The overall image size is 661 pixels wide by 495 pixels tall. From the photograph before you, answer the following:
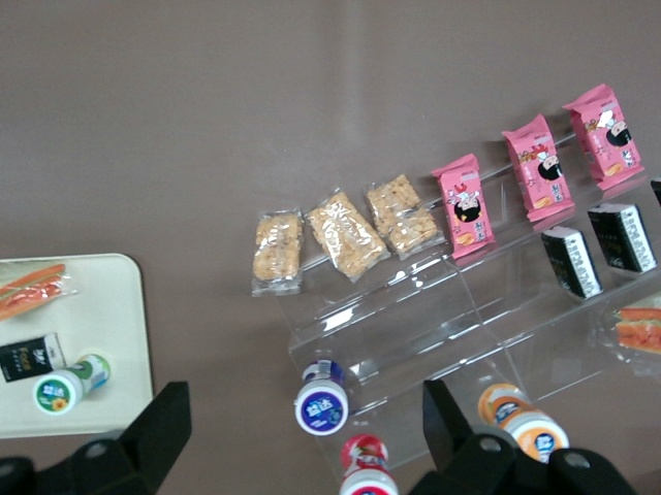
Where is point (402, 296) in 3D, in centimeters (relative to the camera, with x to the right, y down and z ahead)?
(9.6, 7.0, 57.2)

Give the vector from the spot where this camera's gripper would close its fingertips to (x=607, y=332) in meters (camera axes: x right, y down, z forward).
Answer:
(0.308, 0.039, 0.276)

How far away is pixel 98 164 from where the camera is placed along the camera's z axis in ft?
1.847

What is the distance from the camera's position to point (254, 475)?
598 mm

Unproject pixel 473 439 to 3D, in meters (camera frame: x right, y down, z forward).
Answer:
(0.034, 0.048, 0.098)

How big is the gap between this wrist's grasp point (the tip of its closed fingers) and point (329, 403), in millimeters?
279

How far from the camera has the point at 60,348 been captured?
1.914 feet

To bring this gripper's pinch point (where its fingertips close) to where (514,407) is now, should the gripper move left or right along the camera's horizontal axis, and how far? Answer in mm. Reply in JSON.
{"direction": "right", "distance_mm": 183}

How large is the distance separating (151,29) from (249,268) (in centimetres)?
36.0

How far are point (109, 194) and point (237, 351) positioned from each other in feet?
0.954

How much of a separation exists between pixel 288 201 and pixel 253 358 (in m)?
0.235

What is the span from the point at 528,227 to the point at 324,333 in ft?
1.067

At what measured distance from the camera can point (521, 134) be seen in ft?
1.627

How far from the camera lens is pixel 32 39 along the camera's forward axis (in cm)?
55.0

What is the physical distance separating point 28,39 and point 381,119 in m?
0.504

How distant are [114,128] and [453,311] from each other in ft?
1.807

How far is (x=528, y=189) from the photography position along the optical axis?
495 mm

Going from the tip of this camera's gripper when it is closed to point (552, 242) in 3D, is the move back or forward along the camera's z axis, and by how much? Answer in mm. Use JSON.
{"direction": "forward", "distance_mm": 295}

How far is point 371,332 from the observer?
0.578 m

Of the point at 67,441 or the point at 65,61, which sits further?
the point at 67,441

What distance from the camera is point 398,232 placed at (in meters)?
0.517

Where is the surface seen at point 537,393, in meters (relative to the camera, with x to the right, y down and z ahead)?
(0.288, 0.208, 0.563)

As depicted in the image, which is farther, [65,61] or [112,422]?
[112,422]

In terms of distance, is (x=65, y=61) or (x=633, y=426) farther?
(x=633, y=426)

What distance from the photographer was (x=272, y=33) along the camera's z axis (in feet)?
1.791
